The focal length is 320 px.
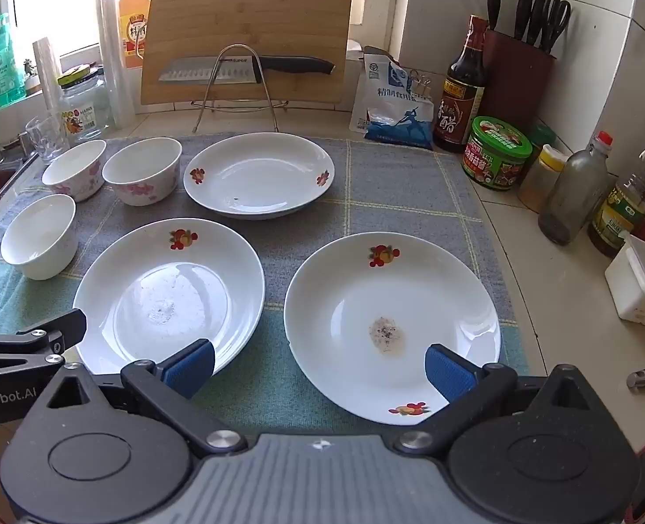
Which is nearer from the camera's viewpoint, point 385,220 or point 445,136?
point 385,220

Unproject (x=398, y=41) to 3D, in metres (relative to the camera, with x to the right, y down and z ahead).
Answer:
(0.142, -0.412, 0.502)

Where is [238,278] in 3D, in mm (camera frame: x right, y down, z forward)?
(-75, 15, 286)

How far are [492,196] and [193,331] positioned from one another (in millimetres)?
435

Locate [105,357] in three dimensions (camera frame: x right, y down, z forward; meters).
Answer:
(-0.179, 0.078, 0.219)

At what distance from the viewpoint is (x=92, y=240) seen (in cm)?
32.2

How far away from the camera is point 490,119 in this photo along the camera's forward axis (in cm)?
44.2

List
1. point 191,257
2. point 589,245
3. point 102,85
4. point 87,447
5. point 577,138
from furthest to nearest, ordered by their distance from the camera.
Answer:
1. point 102,85
2. point 589,245
3. point 577,138
4. point 191,257
5. point 87,447

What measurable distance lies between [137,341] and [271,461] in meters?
0.248

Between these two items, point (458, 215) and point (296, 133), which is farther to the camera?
point (296, 133)

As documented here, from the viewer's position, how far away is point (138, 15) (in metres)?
0.416

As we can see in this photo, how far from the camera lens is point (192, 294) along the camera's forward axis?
282 mm

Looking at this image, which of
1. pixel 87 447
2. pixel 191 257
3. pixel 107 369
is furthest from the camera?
pixel 191 257

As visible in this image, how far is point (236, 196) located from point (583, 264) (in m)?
0.483

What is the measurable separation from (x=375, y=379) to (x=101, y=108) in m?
0.664

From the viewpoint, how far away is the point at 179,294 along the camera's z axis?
11.06 inches

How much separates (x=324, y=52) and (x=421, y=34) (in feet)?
0.617

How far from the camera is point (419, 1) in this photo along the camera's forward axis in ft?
1.355

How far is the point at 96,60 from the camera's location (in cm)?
54.7

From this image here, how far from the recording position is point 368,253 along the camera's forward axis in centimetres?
31.0

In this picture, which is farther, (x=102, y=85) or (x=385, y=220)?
(x=102, y=85)

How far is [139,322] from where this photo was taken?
0.256 meters

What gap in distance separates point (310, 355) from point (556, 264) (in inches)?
13.55
